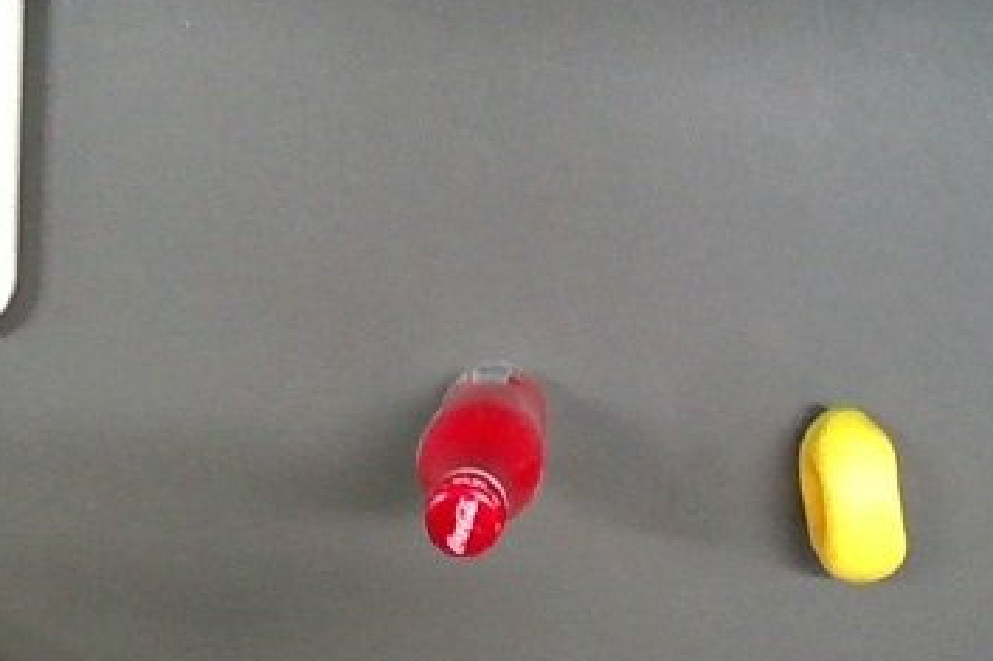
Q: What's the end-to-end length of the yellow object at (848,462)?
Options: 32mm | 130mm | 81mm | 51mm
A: 81mm
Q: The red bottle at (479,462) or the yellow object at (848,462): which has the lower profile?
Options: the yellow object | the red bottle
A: the yellow object
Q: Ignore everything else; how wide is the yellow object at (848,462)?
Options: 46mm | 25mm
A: 46mm
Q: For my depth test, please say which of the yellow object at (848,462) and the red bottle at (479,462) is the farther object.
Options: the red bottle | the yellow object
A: the yellow object
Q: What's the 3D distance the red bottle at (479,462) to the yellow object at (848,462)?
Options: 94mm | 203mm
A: 203mm
